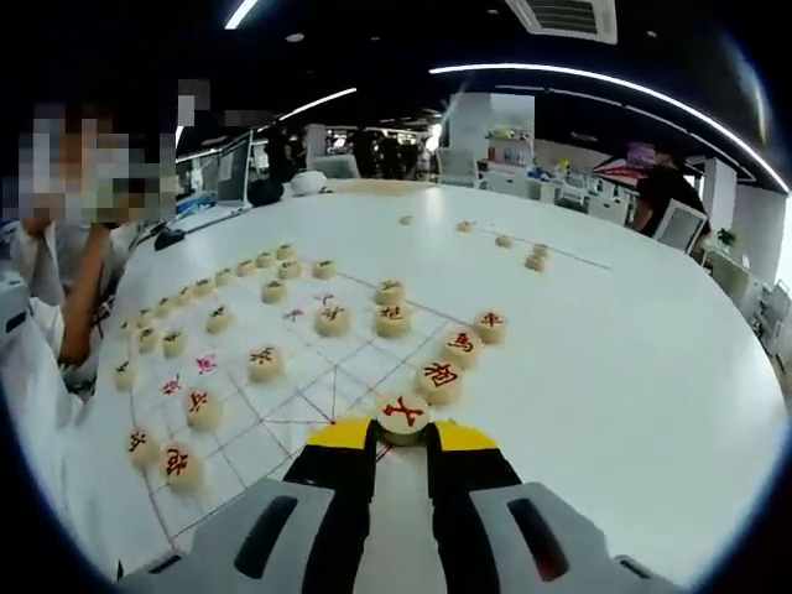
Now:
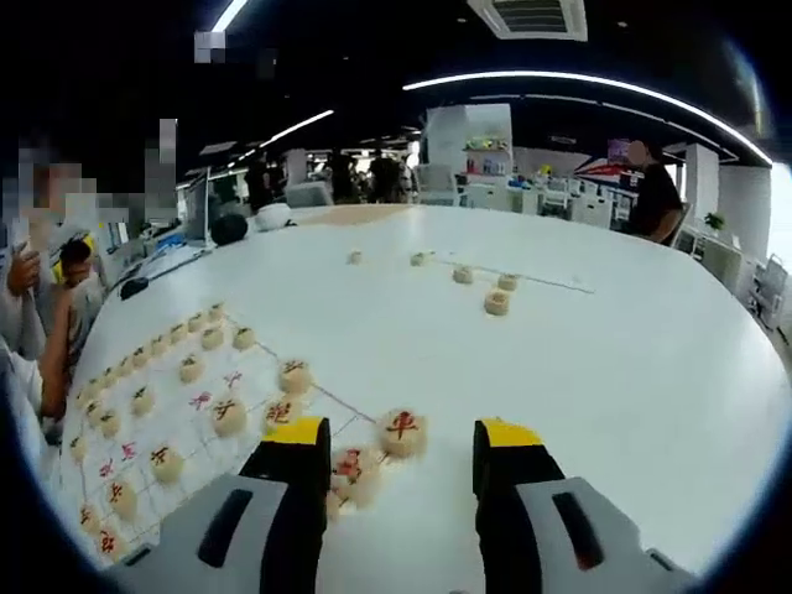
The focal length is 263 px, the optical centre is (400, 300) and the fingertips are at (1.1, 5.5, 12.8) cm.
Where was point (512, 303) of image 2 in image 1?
[546, 266]
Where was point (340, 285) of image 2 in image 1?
[385, 243]
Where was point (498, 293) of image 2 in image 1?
[536, 256]
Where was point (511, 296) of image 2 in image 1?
[545, 261]
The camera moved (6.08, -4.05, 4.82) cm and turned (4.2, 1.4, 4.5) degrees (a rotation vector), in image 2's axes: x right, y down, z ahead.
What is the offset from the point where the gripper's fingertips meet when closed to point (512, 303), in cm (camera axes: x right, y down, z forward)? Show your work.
In image 1: (546, 266)
Lens distortion: too large to triangulate
Depth ≈ 26.6 cm
Right of the camera ≈ 12.1 cm
Down from the camera ≈ 0.3 cm
Offset = (right, down, depth) − fingertips = (12.1, 0.3, 26.6) − (1.1, 5.5, 12.8) = (11.0, -5.2, 13.8) cm
Would the fingertips close on that exact spot? no
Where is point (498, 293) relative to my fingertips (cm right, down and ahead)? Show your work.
In image 1: (536, 256)
Lens distortion: too large to triangulate
Depth ≈ 26.0 cm
Right of the camera ≈ 10.2 cm
Down from the camera ≈ -0.7 cm
Offset = (right, down, depth) − fingertips = (10.2, -0.7, 26.0) − (1.1, 5.5, 12.8) = (9.1, -6.2, 13.2) cm
Would the fingertips close on that exact spot? no
